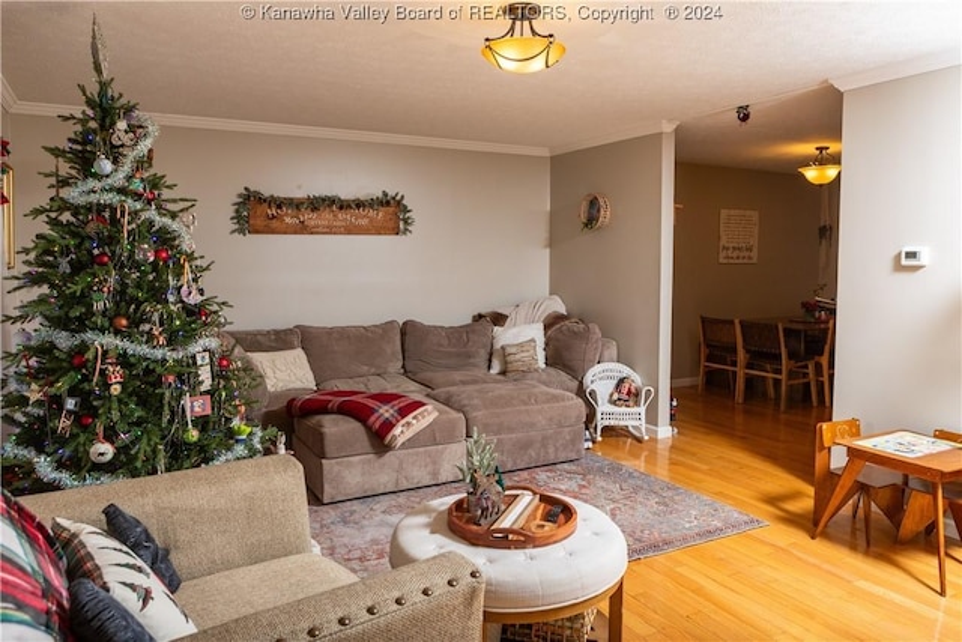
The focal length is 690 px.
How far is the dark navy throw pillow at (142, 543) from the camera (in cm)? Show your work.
Opposite edges: (104, 507), (181, 581)
Actual size ≈ 27.1 cm
Apparent size = √((181 − 104)² + (581 − 507)²) = 107 px
Depth = focal length × actual size / apparent size = 690 × 27.1 / 107 = 174.8 cm
